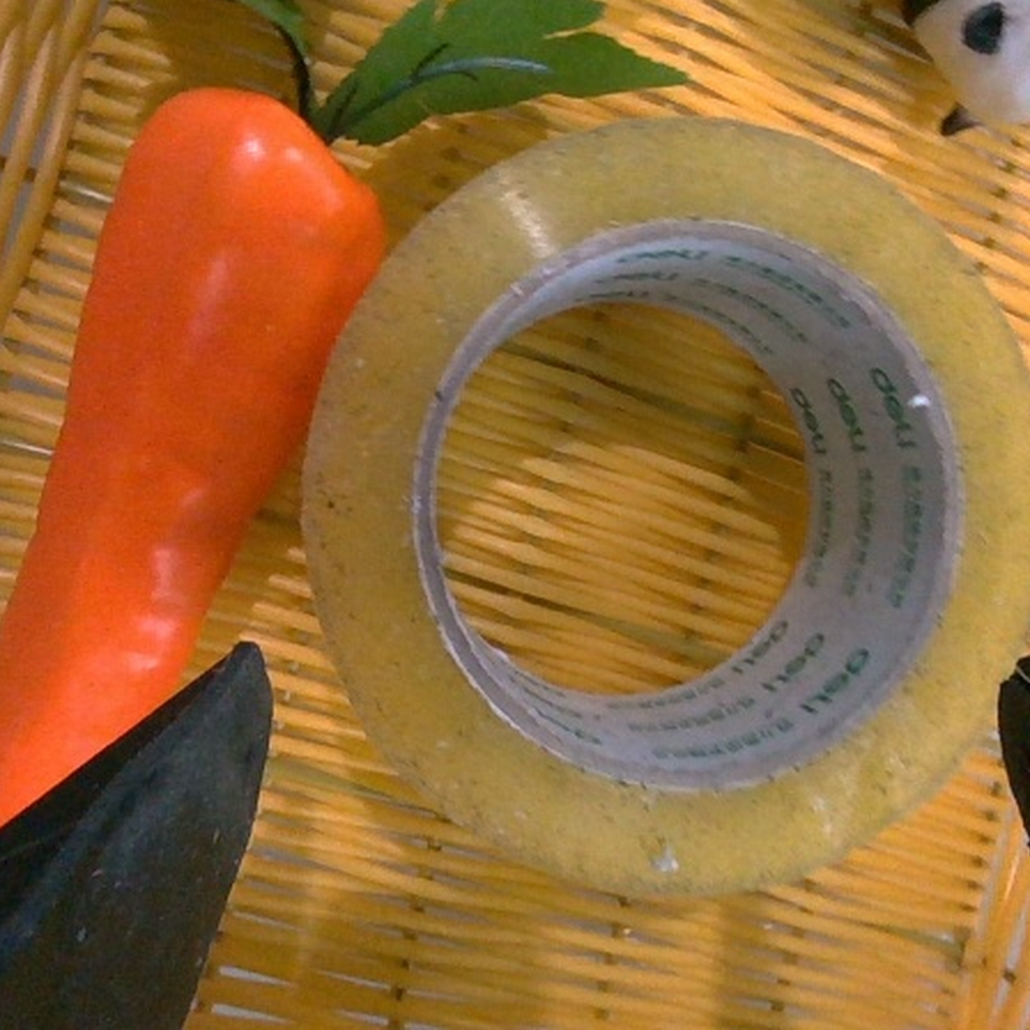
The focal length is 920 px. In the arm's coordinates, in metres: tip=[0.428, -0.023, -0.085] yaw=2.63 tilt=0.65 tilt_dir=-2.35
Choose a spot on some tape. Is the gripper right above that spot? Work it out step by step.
Tape: at (663, 810)
Where the gripper would land: (506, 641)
Offset right in the image ≈ 0.013 m
Offset up in the image ≈ -0.020 m
Image right, in the arm's axes = (cos(yaw), sin(yaw)) = (cos(2.63), sin(2.63)) = (-0.872, 0.490)
Image up, in the arm's axes = (-sin(yaw), cos(yaw)) = (-0.490, -0.872)
Move = offset right * image right + offset up * image up = 0.013 * (-0.872, 0.490) + (-0.020) * (-0.490, -0.872) = (-0.002, 0.024) m
New position = tip + move = (0.428, -0.023) + (-0.002, 0.024) = (0.426, 0.001) m
Distance to move = sqrt((-0.002)^2 + 0.024^2) = 0.024 m
Lined up (within 0.02 m)? 0.024 >= 0.02, so no
